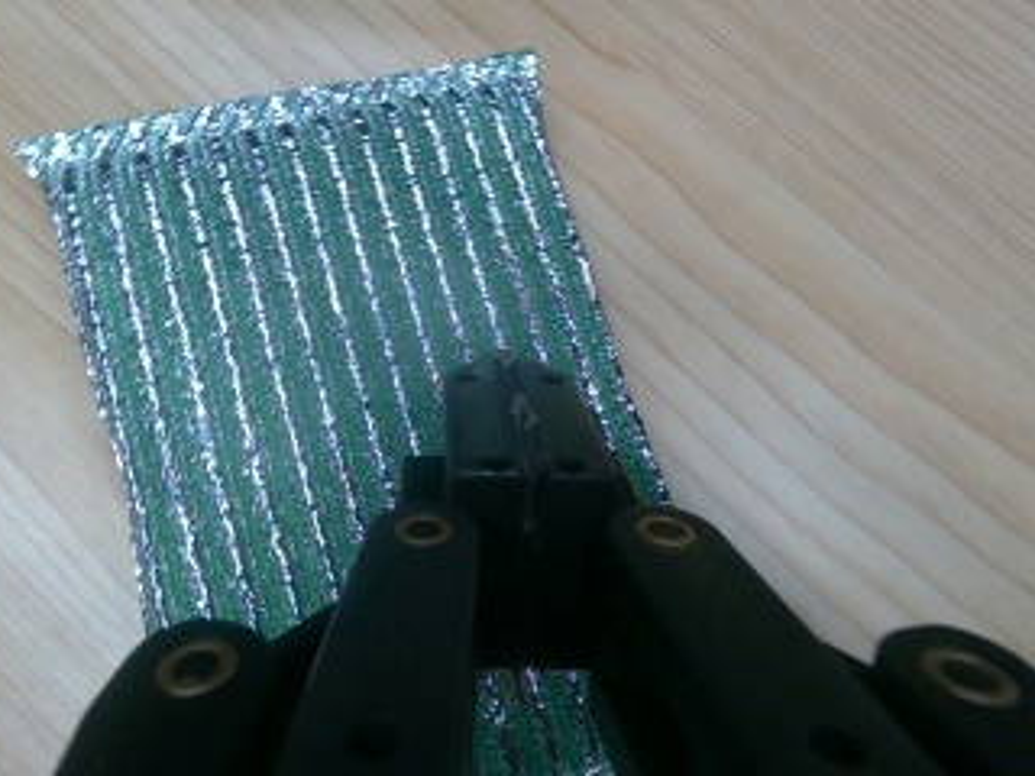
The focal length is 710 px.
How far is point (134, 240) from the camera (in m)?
0.130
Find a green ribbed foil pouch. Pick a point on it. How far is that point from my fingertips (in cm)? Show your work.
Where the fingertips would meet: pixel (487, 428), depth ≈ 11.2 cm
Green ribbed foil pouch: pixel (321, 240), depth ≈ 13.4 cm
Forward = object depth − fingertip depth = 13.4 − 11.2 = 2.2 cm
Right of the fingertips ≈ -3.0 cm
Down from the fingertips ≈ -3.4 cm
Straight-line distance = √(forward² + right² + down²) = √(2.2² + (-3.0)² + (-3.4)²) = 5.0 cm
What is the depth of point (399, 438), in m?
0.117
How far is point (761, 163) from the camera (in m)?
0.149
